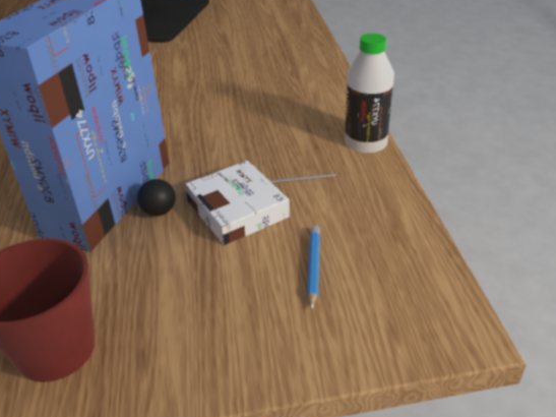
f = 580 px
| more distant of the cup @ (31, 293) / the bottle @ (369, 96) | The bottle |
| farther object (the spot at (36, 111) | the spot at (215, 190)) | The spot at (215, 190) |
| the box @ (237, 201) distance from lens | 601 millimetres |
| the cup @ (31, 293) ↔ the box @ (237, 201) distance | 210 millimetres |
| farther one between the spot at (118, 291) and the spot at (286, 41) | The spot at (286, 41) |
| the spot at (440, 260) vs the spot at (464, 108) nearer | The spot at (440, 260) |
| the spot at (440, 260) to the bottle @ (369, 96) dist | 214 millimetres |
